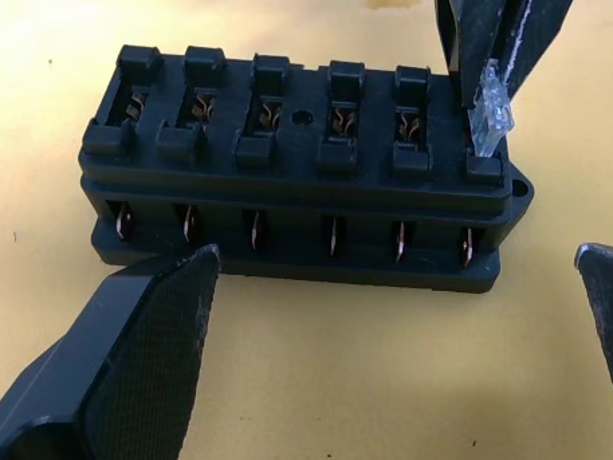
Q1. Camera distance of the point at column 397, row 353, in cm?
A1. 11.5

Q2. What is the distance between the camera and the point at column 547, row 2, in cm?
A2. 8.8

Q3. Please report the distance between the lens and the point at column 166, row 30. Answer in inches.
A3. 6.6

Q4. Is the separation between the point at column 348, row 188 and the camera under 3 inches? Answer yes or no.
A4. No.

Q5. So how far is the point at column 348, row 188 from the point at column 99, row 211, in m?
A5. 0.055

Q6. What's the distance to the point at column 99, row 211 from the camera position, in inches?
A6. 4.7

